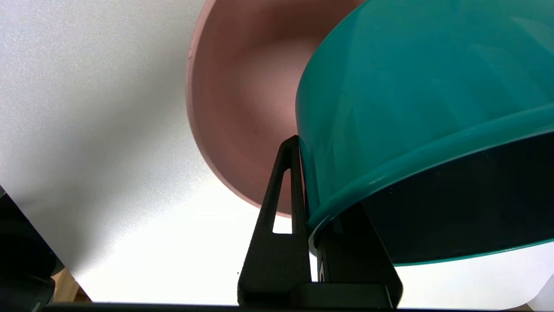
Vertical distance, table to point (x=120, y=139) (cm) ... 0.0
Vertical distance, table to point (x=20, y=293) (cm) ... 1.6
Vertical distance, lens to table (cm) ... 19.7
